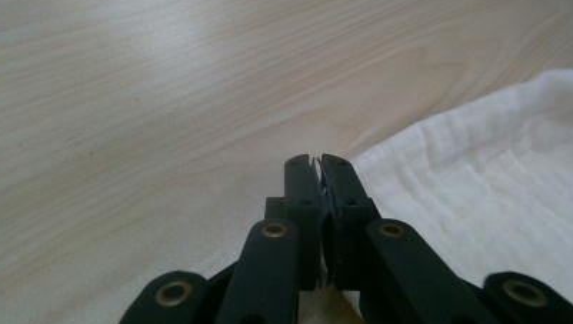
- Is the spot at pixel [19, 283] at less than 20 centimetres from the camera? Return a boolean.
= True
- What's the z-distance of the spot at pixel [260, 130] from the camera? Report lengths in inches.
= 5.2
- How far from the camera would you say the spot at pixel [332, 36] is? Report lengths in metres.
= 0.169
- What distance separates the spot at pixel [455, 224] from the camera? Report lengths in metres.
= 0.099
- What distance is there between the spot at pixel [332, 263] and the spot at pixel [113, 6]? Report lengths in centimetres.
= 17.3
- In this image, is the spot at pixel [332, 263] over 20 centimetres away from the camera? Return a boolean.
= False
